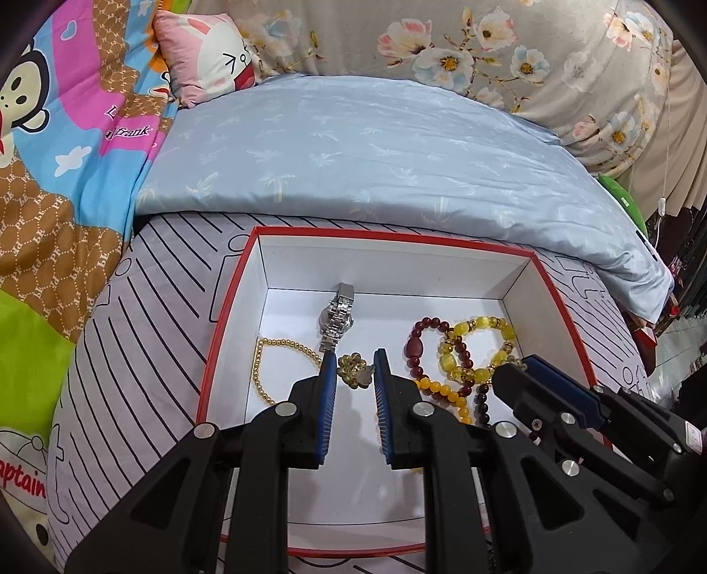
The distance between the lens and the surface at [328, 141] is 13.8 inches.
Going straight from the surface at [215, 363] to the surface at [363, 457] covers 4.1 inches.
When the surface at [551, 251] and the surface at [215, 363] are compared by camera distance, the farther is the surface at [551, 251].
